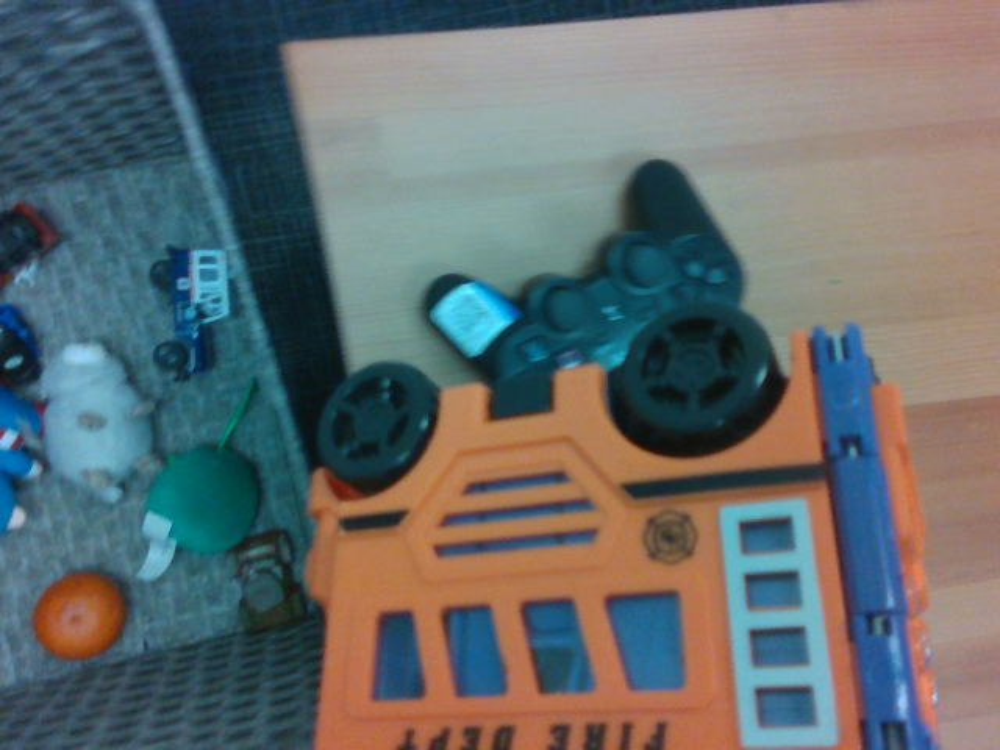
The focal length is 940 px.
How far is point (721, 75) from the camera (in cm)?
48.8
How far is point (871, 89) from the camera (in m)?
0.496
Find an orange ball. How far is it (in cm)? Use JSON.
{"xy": [74, 628], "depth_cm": 84.4}
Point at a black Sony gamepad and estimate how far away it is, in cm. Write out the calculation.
Pixel: (667, 264)
Edges: (468, 358), (713, 221)
Size in pixels = √((713 − 468)² + (358 − 221)²) = 281 px
Real size ≈ 13.1 cm
Distance = focal length × real size / size in pixels = 940 × 13.1 / 281 = 43.8 cm
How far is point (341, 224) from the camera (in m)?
0.468
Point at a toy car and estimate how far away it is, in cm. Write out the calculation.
Pixel: (192, 277)
Edges: (188, 251), (193, 374)
Size in pixels = √((193 − 188)² + (374 − 251)²) = 123 px
Real size ≈ 11.3 cm
Distance = focal length × real size / size in pixels = 940 × 11.3 / 123 = 86.4 cm
